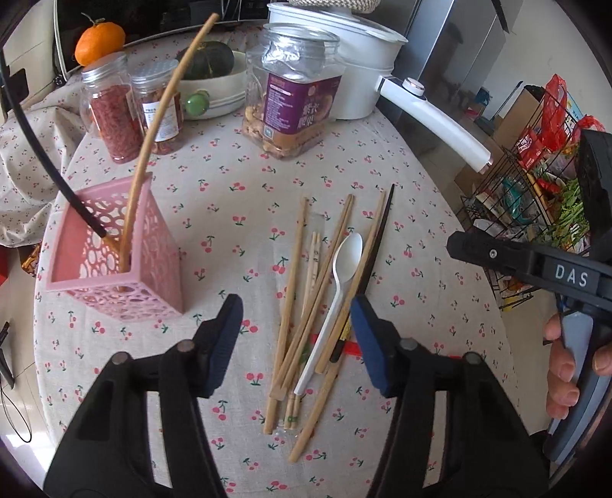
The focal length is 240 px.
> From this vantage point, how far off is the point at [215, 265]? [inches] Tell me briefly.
About 8.2 inches from the camera.
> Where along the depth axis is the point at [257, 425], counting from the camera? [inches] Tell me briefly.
The depth is 5.7 inches.
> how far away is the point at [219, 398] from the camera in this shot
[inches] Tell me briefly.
It's 5.9 inches away.
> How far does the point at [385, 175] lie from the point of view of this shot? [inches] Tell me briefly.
It's about 12.3 inches away.
